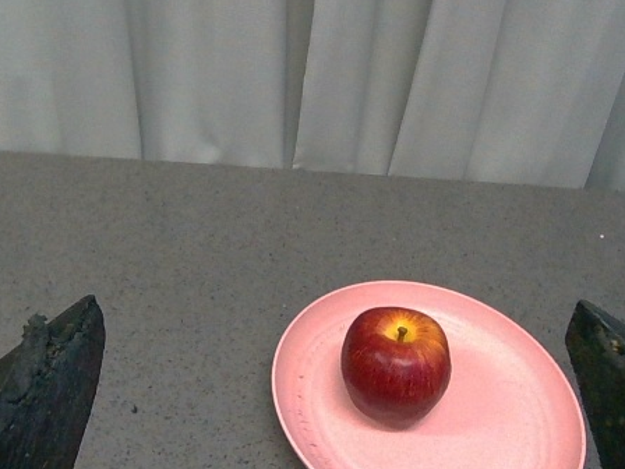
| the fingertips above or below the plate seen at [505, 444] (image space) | Above. |
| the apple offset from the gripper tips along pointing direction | 0.194m. |
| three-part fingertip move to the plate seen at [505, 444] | 0.153m right, 0.274m down and 0.183m forward. |
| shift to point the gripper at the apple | 0.068m right and 0.205m down. |
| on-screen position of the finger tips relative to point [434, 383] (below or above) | Above. |
